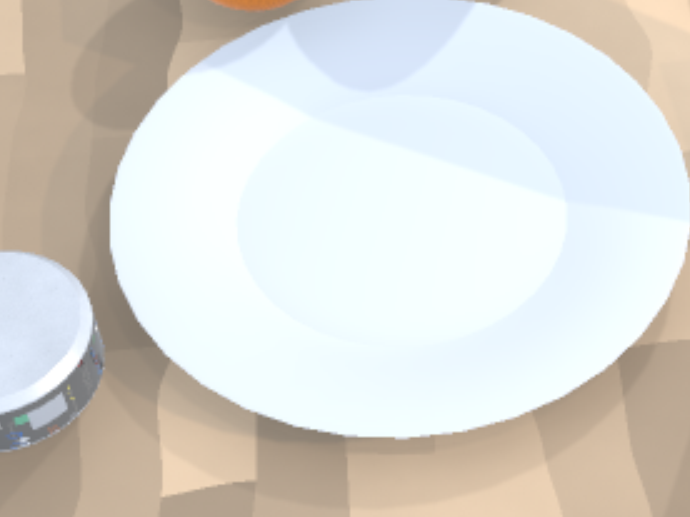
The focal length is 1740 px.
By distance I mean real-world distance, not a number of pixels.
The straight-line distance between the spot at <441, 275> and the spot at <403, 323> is 1.2 inches.
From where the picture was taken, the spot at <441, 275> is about 30.0 inches away.
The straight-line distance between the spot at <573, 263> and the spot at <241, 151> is 6.5 inches.
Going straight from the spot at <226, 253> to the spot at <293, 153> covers 2.6 inches.
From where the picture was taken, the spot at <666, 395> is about 28.3 inches away.
